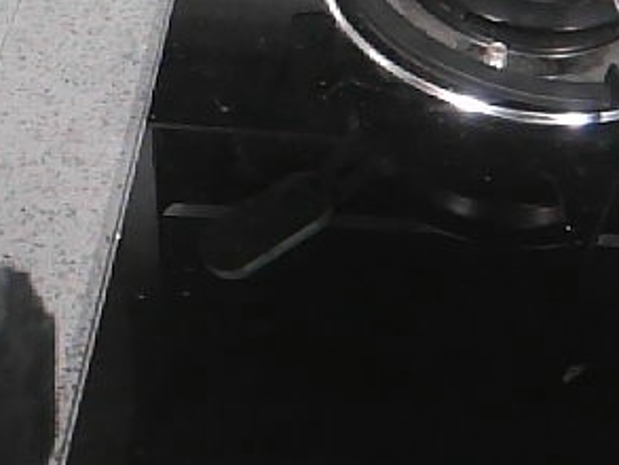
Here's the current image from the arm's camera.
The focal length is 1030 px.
Input: Length of the straight line joining the surface at x=205, y=155 and the surface at x=43, y=155? I need it in centimetres.
Output: roughly 5.6 cm
Input: Let me know the depth of the surface at x=205, y=155. I need it in centimetres.
Output: roughly 37.2 cm
Input: Do you think the surface at x=17, y=9 or the surface at x=47, y=242 is closer to the camera?
Output: the surface at x=47, y=242
Input: If I'm looking through this camera, how far away is the surface at x=588, y=231? I need it in centimetres.
Output: roughly 36.0 cm
Input: How far does the camera sit from the surface at x=81, y=83? I need it in centimetres.
Output: roughly 39.5 cm
Input: Tell me the distance from the viewpoint to the surface at x=100, y=49. I need it in centimetres.
Output: roughly 40.7 cm
